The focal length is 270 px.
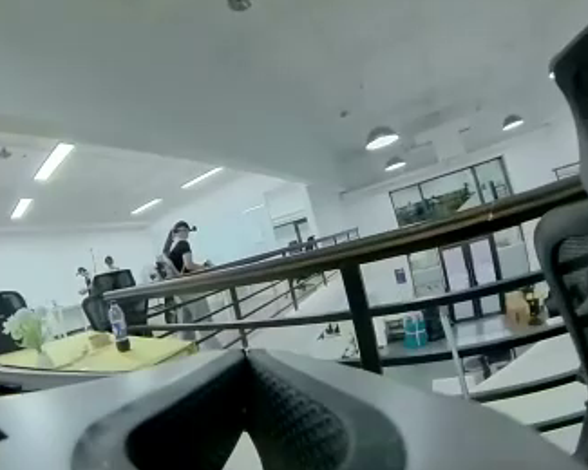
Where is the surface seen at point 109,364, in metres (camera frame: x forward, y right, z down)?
(0.884, -0.715, 0.537)

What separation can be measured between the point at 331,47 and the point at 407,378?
19.529ft

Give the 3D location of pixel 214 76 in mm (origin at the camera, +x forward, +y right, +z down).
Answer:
(2715, -855, -1806)

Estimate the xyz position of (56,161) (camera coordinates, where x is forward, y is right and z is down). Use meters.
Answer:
(2.764, -3.177, -0.984)

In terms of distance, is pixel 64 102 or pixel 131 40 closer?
pixel 64 102

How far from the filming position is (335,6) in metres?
2.491

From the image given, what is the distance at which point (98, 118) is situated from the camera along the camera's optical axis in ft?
5.310

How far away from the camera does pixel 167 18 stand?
200.6cm

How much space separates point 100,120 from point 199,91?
1.232 metres

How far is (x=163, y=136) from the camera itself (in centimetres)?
218.4

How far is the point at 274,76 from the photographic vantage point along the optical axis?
328.6 centimetres

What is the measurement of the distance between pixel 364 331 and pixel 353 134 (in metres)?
4.979

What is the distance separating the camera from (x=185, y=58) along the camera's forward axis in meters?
2.345

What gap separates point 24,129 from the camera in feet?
4.003

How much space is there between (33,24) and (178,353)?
7.925 ft

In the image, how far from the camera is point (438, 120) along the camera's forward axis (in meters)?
5.332

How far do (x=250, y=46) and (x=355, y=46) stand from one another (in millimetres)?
1412

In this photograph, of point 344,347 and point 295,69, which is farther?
point 344,347

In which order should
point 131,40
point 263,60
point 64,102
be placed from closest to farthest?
point 64,102
point 131,40
point 263,60

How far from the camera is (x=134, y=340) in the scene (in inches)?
47.59

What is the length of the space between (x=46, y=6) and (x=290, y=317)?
2.691m

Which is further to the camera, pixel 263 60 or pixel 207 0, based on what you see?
pixel 263 60

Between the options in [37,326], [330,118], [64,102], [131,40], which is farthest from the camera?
[330,118]
